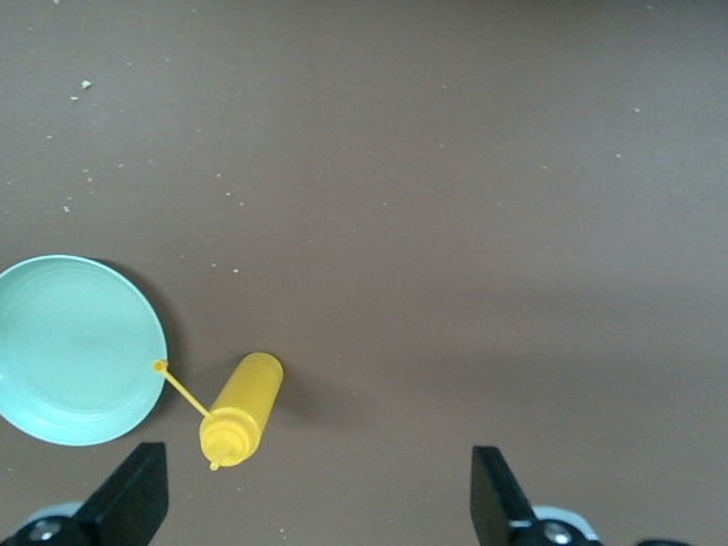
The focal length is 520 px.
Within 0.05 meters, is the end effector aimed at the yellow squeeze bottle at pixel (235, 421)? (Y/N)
N

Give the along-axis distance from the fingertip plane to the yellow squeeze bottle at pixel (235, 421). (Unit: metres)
0.24 meters

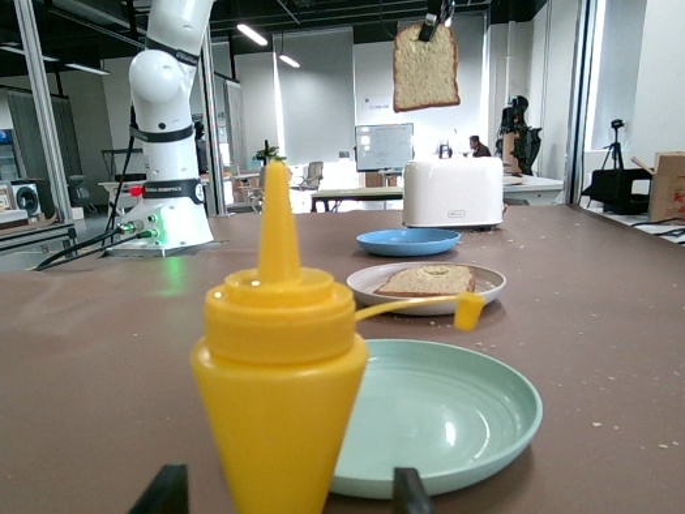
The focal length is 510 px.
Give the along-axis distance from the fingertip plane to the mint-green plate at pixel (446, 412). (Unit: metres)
0.18 meters

